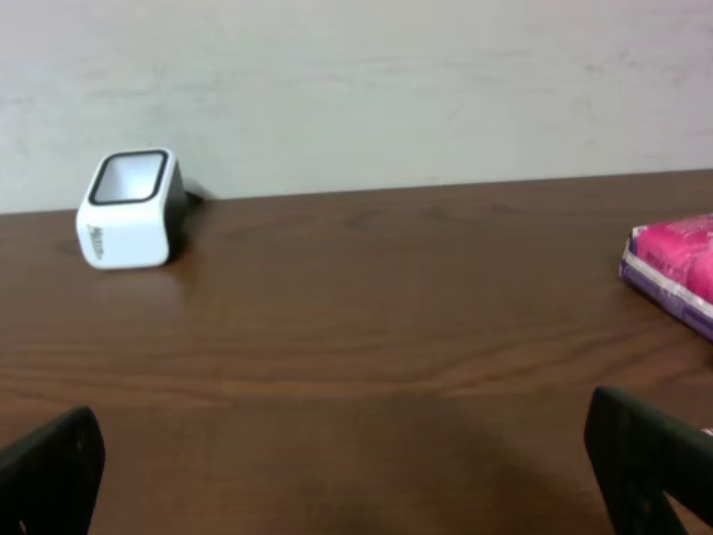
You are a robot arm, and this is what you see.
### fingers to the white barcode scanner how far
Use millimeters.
Approximately 421 millimetres.

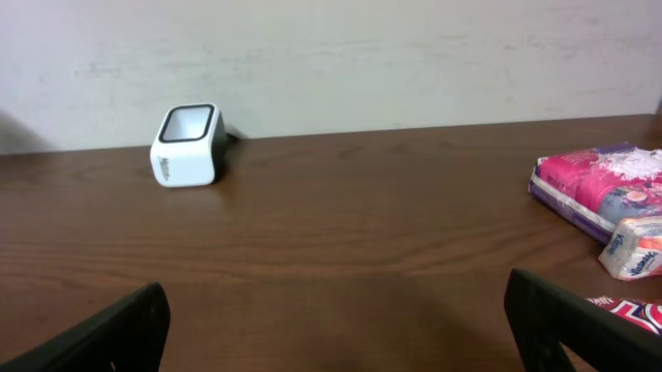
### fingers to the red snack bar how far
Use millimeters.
Approximately 274 millimetres.

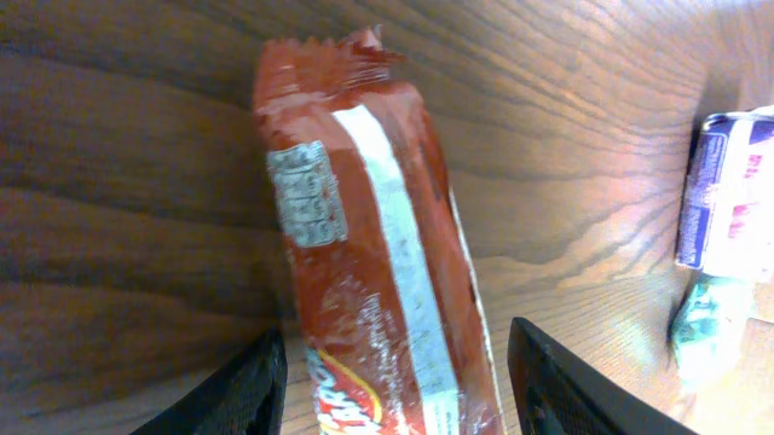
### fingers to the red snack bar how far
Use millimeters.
Approximately 25 millimetres.

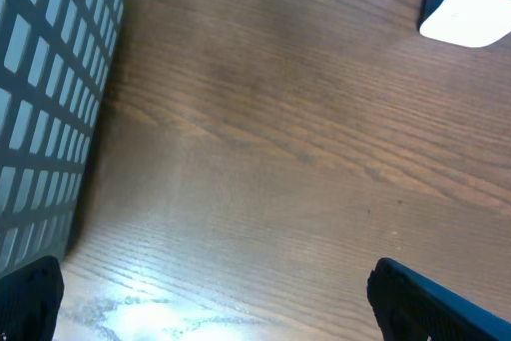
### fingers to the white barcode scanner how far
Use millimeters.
Approximately 424 millimetres.

